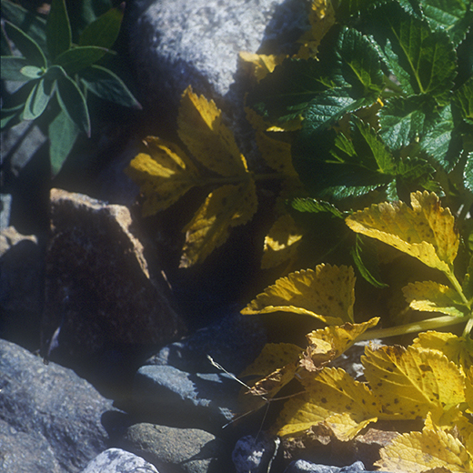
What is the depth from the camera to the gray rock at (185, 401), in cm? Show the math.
Opposite edges: (133, 383), (238, 408)
Real size parallel to the image plane ≈ 5.8 cm
Apparent size = √((238 - 133)² + (408 - 383)²) = 108 px
Focal length ≈ 2580 px
Depth = focal length × real size / apparent size = 2580 × 5.8 / 108 = 138.6 cm
